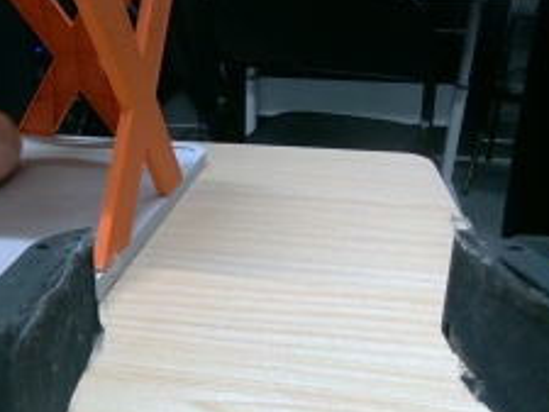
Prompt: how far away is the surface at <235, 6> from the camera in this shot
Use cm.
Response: 100.4 cm

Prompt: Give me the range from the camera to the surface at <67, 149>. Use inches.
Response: 18.1 in

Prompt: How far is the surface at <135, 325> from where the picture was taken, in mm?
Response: 252 mm

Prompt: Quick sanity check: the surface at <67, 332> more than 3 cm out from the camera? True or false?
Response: true

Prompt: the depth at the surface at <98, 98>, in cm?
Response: 46.6 cm

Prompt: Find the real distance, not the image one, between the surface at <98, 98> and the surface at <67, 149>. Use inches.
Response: 2.1 in

